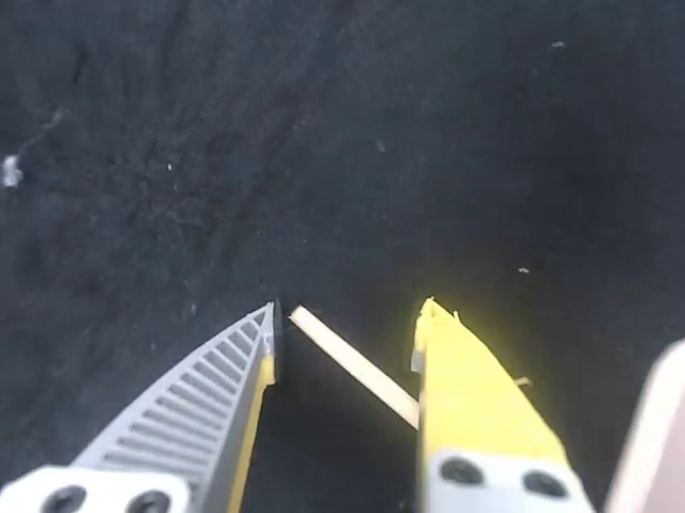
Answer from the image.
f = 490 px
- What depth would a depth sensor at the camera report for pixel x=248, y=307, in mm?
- 130 mm, roughly.
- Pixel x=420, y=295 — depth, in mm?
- I'd say 133 mm.
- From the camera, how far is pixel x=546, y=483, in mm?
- Roughly 75 mm from the viewpoint.
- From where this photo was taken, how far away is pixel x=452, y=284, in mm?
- Roughly 134 mm from the viewpoint.
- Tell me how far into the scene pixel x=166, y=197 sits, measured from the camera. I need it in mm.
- 127 mm.
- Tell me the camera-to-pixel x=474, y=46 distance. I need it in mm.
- Close to 132 mm.
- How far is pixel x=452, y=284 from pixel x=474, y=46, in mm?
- It comes to 65 mm.
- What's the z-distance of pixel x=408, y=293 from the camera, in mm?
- It's about 133 mm away.
